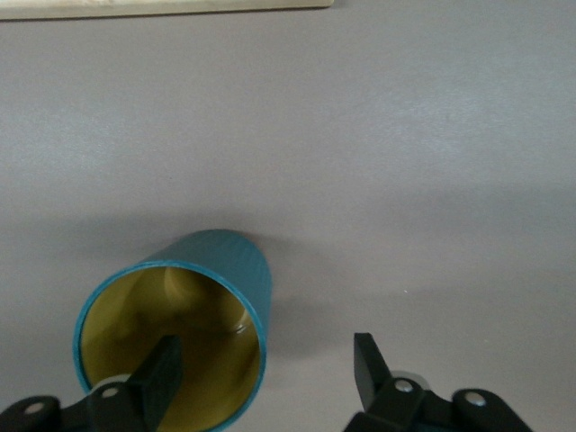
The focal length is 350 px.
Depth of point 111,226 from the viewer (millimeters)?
227 mm
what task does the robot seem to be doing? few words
Probably picking up a cup
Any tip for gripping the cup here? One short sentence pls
Put one finger inside and one outside, then close gently on the wall.
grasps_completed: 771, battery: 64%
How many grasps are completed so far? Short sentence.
771 grasps have been completed so far.
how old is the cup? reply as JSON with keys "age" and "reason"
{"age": null, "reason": "can't tell the cup's age from a photo"}
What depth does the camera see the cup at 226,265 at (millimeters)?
150 mm
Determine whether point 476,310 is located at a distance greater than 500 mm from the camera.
No
